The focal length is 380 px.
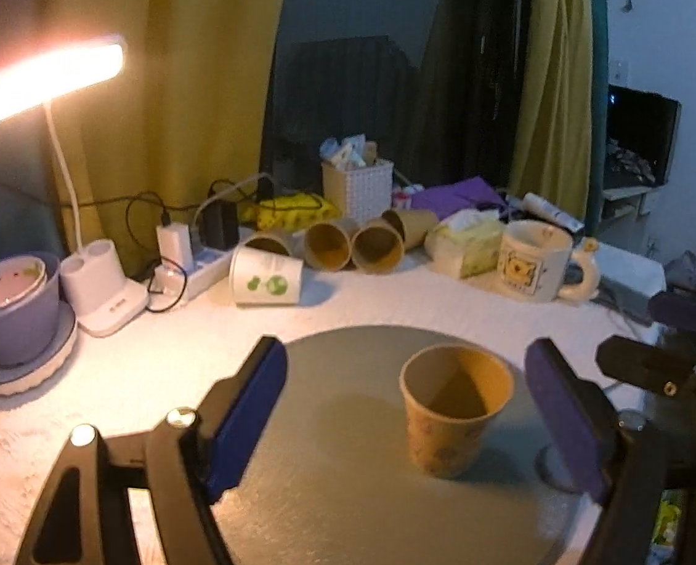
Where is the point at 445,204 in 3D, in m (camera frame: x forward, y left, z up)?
(0.686, -0.182, 0.147)

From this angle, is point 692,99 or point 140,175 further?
point 692,99

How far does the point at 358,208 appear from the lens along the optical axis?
24.87 inches

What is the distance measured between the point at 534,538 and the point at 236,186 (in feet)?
1.752

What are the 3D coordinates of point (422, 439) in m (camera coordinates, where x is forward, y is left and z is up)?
(0.232, -0.046, -0.105)

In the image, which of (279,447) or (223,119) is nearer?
(279,447)

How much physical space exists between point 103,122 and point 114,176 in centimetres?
7.4

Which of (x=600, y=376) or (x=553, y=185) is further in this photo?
(x=553, y=185)

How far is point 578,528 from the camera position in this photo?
190mm

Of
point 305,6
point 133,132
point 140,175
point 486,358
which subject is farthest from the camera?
point 305,6

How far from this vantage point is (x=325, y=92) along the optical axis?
30.39 inches

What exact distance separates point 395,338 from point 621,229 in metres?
1.497

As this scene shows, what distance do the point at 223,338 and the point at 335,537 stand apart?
255mm

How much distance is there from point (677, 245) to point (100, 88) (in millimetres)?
2444

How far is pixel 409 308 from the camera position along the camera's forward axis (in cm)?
46.1

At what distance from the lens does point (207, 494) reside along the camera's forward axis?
7.0 cm

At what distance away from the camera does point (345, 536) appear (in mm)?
212

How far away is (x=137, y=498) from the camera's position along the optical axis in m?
0.221

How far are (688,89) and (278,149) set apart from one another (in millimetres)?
2076

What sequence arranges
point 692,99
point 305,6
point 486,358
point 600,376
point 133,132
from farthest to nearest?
point 692,99, point 305,6, point 133,132, point 600,376, point 486,358

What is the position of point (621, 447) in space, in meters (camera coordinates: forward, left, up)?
(0.064, -0.061, -0.041)

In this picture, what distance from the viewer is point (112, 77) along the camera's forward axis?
1.134 feet

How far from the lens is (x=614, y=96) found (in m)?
1.360
